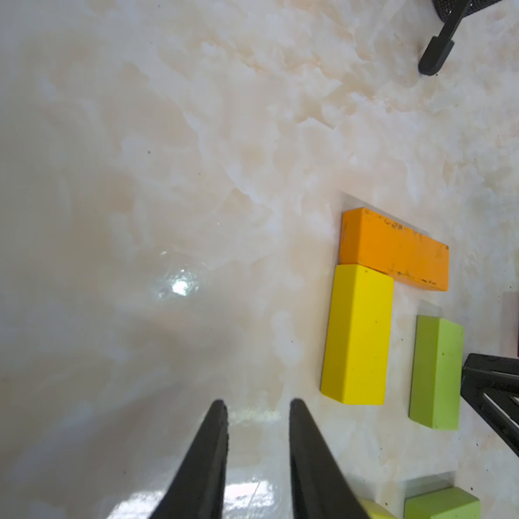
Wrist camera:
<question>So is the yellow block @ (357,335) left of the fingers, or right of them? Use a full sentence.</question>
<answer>Horizontally, the yellow block @ (357,335) is offset from the gripper to the right.</answer>
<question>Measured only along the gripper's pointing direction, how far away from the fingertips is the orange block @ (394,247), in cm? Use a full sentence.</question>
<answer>The remaining forward travel before the fingers are even with the orange block @ (394,247) is 8 centimeters.</answer>
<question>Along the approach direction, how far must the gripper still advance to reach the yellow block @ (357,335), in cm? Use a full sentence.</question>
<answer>Depth-wise, along the approach, the yellow block @ (357,335) lies in front of the fingers by 4 centimeters.</answer>
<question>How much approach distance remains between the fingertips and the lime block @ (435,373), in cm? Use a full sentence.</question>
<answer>The lime block @ (435,373) lies ahead of the gripper tips, along the gripper axis, by 6 centimeters.</answer>
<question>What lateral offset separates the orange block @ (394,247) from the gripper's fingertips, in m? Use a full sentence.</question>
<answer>The side-to-side move that centers the gripper on the orange block @ (394,247) is 0.07 meters right.</answer>
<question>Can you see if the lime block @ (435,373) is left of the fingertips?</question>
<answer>No.</answer>
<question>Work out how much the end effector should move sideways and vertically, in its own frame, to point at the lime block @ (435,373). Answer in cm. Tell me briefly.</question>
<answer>Go 10 centimeters right and 5 centimeters down.</answer>
